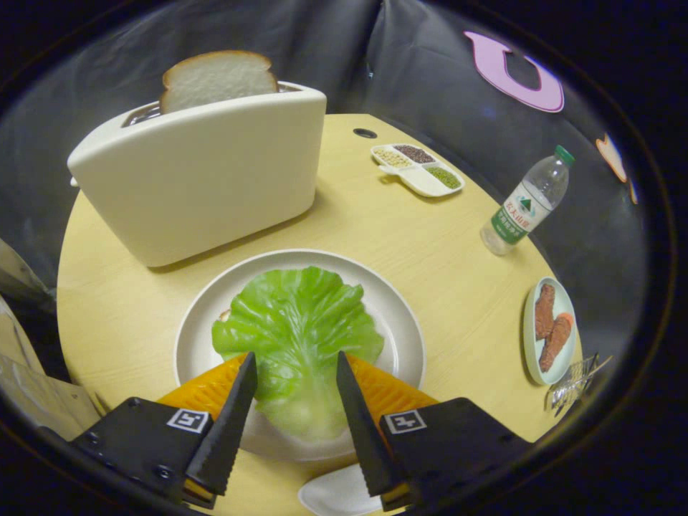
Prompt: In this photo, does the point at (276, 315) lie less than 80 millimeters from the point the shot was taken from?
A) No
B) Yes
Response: A

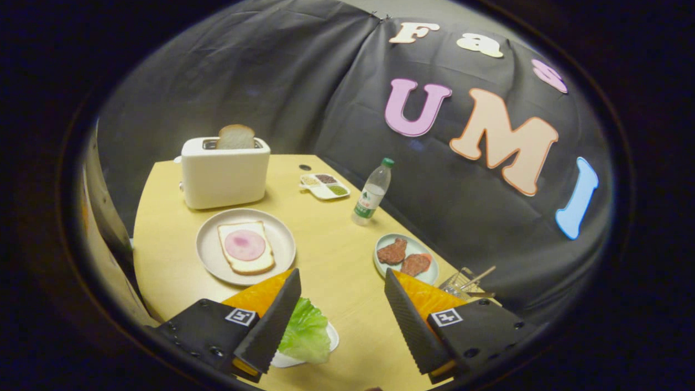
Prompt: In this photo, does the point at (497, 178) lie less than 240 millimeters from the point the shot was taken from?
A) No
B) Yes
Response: A

